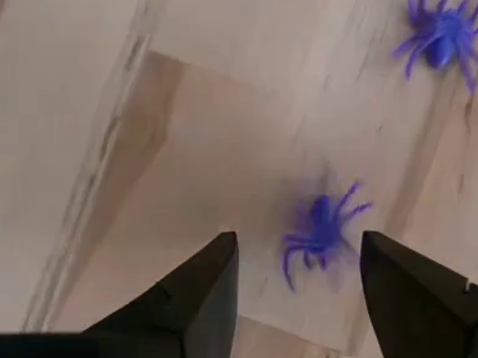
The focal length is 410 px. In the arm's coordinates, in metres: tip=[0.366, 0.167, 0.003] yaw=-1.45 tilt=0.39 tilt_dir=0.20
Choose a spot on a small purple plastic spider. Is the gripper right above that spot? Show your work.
Small purple plastic spider: pixel (318, 240)
Where the gripper would land: (304, 244)
Offset right in the picture ≈ 0.004 m
Offset up in the picture ≈ 0.002 m
Picture right, in the arm's axes = (cos(yaw), sin(yaw)) = (cos(-1.45), sin(-1.45)) = (0.121, -0.993)
Picture up, in the arm's axes = (-sin(yaw), cos(yaw)) = (0.993, 0.121)
Move = offset right · picture right + offset up · picture up = 0.004 · (0.121, -0.993) + 0.002 · (0.993, 0.121) = (0.002, -0.004) m
Goal = tip + move = (0.366, 0.167) + (0.002, -0.004) = (0.368, 0.163) m
Length of the move = √(0.002² + (-0.004)²) = 0.004 m
Lined up (within 0.02 m)? 0.004 < 0.02, so yes
